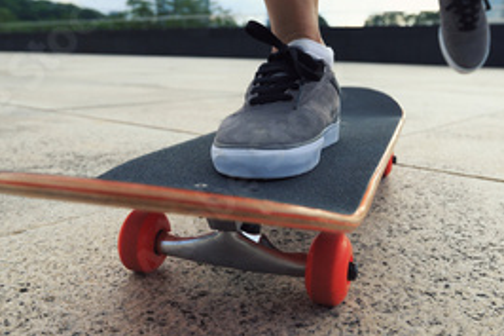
The gray sneaker at (281, 116) width? Reply in plain English.
roughly 3.7 in

Depth of the gray sneaker at (281, 116) from the viewer? Reply in plain English.
The gray sneaker at (281, 116) sits about 21.4 in away.

How long is the skateboard truck at (239, 253) in reality? Reply in plain English.
Maybe 7.6 in.

